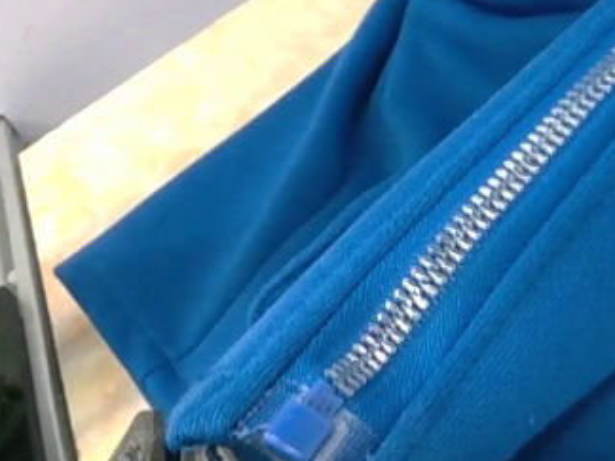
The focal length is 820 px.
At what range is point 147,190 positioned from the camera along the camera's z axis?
0.475 m

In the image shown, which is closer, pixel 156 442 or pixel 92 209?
pixel 156 442

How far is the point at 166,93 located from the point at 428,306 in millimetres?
419

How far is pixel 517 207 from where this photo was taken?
0.168 m

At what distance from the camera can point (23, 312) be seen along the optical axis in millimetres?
443

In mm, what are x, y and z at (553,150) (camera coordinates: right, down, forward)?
(49, -16, 177)

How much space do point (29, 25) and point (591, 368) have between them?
522mm

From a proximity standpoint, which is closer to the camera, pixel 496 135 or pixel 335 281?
pixel 335 281

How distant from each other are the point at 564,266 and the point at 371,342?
0.046 m

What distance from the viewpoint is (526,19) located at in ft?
1.263

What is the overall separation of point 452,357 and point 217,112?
37.0 centimetres

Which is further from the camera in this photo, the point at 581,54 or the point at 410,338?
the point at 581,54

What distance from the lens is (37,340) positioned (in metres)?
0.418

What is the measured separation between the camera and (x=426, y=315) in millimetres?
152

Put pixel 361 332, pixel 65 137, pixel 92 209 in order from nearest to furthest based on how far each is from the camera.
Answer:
pixel 361 332, pixel 92 209, pixel 65 137

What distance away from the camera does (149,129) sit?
0.521 metres

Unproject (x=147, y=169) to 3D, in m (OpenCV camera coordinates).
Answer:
(-0.097, -0.036, 0.492)

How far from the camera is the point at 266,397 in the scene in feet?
0.449

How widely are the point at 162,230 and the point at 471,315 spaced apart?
0.258 meters

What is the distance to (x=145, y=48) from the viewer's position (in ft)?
2.054

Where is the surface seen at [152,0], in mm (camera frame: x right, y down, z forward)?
(-114, -167, 610)

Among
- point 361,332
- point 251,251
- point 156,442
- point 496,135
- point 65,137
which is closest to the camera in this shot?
point 156,442
